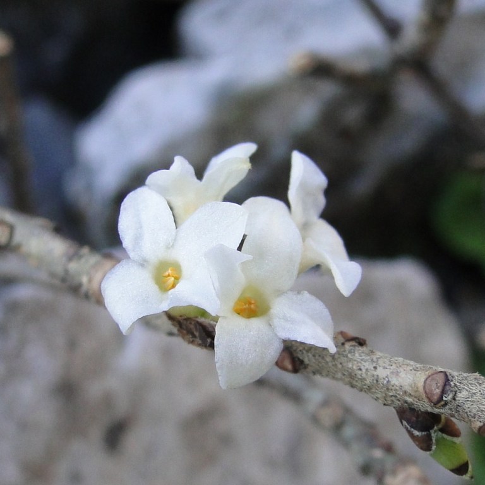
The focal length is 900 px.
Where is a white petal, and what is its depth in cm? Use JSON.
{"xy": [271, 245], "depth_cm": 8.8}
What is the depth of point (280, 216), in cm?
9.0
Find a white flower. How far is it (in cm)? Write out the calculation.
Position in the image: (263, 297)
Opposite edges: (255, 379), (269, 199)
Apparent size = √((269 − 255)² + (379 − 199)²) = 181 px
Real size ≈ 1.7 cm
Distance = focal length × real size / apparent size = 900 × 1.7 / 181 = 8.5 cm
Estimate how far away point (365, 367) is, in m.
0.086
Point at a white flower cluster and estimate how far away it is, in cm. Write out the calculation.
Position in the image: (223, 273)
Opposite edges: (119, 228), (347, 294)
Apparent size = √((347 − 119)² + (294 − 228)²) = 237 px
Real size ≈ 2.3 cm
Distance = focal length × real size / apparent size = 900 × 2.3 / 237 = 8.7 cm
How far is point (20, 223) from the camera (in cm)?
11.4
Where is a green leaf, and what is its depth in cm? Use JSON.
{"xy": [451, 455], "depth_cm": 8.7}
